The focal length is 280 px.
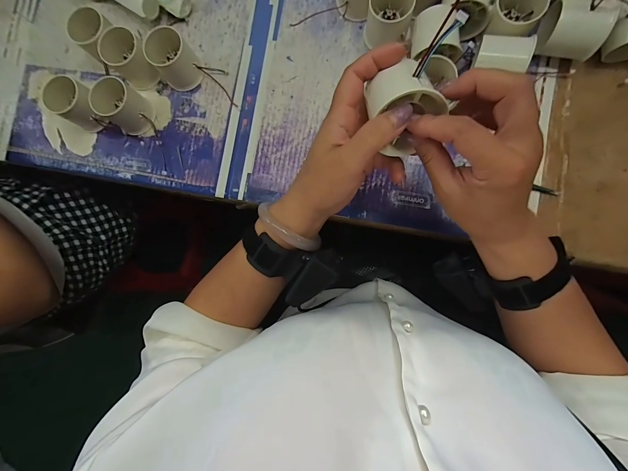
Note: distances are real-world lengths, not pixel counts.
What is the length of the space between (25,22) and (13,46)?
40mm

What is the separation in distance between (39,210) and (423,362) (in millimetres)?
653

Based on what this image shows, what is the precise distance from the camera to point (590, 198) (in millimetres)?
328

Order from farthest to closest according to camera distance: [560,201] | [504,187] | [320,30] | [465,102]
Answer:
[320,30] → [560,201] → [465,102] → [504,187]

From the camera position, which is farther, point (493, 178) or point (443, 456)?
point (493, 178)

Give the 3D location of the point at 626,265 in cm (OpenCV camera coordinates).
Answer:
(35.4, 3.3, 31.7)

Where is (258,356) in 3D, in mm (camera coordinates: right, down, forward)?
(-41, 90, 208)

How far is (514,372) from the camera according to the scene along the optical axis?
201 mm

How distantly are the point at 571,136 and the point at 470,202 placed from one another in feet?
0.810

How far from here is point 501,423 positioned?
173 mm

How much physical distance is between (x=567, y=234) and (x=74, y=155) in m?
0.653

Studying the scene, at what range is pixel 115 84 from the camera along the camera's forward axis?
1.200ft

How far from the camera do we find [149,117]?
1.252 ft

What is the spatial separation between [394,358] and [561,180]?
303 millimetres

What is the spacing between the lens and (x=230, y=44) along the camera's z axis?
383mm

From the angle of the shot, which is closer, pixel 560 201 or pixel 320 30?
pixel 560 201

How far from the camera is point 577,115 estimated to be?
0.334m

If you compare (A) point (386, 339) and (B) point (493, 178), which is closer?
(B) point (493, 178)

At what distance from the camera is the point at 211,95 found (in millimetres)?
383

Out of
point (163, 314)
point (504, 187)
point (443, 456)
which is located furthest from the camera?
point (163, 314)

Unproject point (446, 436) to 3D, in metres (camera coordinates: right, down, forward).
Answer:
(0.079, 0.120, 0.167)

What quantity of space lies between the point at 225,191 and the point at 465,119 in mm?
289

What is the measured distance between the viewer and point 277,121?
1.219ft
